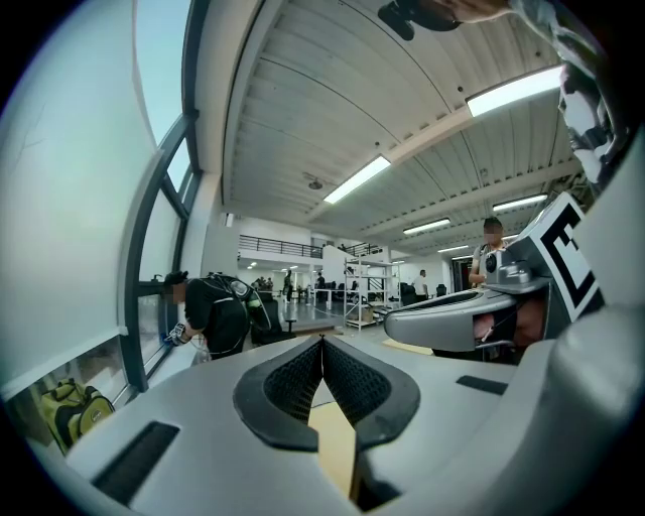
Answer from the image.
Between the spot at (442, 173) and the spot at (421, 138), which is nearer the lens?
I'd say the spot at (421, 138).
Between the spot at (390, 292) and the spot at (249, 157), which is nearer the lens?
I'd say the spot at (249, 157).
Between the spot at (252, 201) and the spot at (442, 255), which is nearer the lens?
I'd say the spot at (252, 201).
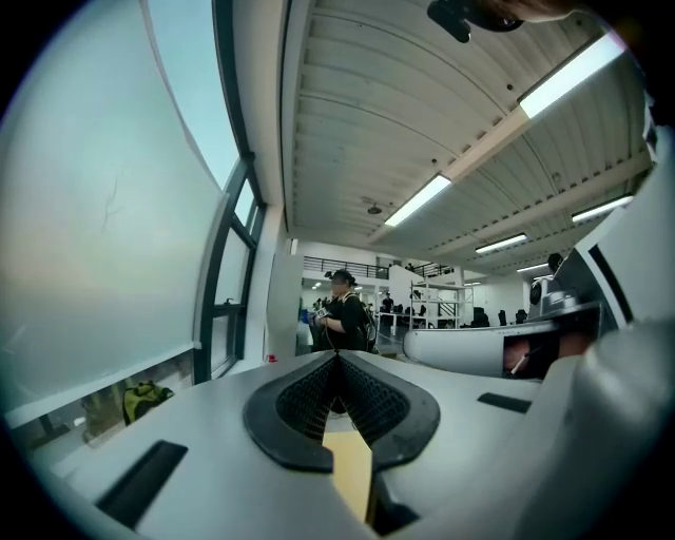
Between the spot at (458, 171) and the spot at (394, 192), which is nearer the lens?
I'd say the spot at (458, 171).
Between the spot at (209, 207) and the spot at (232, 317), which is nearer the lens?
I'd say the spot at (209, 207).
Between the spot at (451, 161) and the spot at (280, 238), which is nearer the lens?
I'd say the spot at (451, 161).
